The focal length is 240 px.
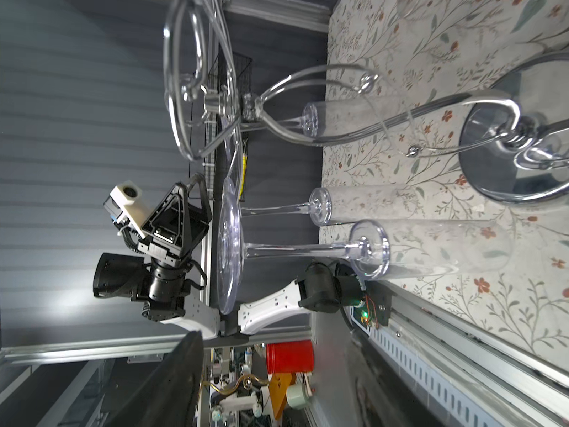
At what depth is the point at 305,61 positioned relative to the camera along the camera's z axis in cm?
82.3

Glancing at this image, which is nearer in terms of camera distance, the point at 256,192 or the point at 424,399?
the point at 424,399

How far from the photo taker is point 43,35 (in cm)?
62.7

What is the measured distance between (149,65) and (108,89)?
13.7 centimetres

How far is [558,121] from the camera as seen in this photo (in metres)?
0.238

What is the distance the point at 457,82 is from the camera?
352 mm

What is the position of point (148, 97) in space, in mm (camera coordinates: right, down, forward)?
(-415, -330, 704)

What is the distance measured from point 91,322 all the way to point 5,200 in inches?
15.69

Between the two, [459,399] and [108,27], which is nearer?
[459,399]

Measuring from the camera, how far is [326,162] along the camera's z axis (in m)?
0.778

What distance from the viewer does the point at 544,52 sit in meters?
0.260

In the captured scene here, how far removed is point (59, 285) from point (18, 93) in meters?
0.517

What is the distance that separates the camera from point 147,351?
726mm

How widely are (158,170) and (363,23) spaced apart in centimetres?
67.7

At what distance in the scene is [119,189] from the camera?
332 millimetres

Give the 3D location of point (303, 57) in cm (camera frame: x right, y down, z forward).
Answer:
(6.4, -50.7, 82.1)

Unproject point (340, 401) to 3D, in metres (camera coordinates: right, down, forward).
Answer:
(0.147, 0.465, 0.648)

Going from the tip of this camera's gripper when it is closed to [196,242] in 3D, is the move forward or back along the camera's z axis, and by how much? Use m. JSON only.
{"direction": "forward", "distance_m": 0.267}

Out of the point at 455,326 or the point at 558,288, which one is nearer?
the point at 558,288

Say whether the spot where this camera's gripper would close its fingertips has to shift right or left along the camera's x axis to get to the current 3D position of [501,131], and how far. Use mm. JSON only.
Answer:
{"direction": "right", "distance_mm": 241}

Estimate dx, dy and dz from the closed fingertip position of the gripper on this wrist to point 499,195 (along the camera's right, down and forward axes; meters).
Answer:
(0.252, -0.069, 0.190)

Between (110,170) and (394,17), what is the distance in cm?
80.9

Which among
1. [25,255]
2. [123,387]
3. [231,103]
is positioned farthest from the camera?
[123,387]

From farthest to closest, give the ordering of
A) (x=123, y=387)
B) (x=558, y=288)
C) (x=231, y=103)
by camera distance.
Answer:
(x=123, y=387), (x=558, y=288), (x=231, y=103)

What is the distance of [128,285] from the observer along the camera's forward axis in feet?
1.150

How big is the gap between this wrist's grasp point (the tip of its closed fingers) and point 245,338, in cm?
60.1

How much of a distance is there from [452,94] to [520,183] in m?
0.167
